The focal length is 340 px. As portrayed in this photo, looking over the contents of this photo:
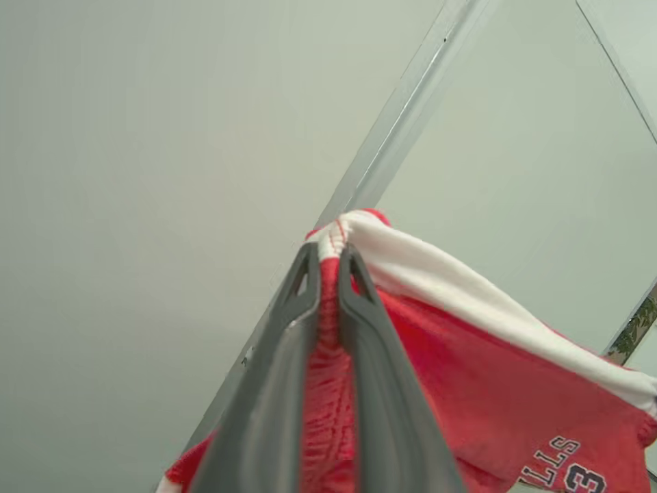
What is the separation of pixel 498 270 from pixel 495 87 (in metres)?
0.351

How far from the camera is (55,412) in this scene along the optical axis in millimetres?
418

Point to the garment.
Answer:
(490, 384)

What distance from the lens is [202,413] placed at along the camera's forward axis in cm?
51.8

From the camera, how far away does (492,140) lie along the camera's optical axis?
561mm

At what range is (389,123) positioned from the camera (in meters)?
0.471

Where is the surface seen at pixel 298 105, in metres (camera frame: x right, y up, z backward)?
(-0.037, 0.176, -0.410)

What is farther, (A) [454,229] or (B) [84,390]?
(A) [454,229]

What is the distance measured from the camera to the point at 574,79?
0.588m

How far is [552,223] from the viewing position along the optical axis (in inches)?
28.10

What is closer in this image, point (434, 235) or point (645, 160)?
point (434, 235)

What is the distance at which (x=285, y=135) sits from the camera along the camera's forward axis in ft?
1.369

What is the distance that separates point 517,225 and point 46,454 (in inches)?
33.86

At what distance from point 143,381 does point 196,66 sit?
416mm

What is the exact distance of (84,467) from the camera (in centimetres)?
46.4

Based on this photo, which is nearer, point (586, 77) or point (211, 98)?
point (211, 98)

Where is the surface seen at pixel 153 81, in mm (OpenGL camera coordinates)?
(-185, 175, -337)

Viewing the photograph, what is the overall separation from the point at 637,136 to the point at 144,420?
3.594 feet

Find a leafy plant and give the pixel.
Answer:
(634, 329)
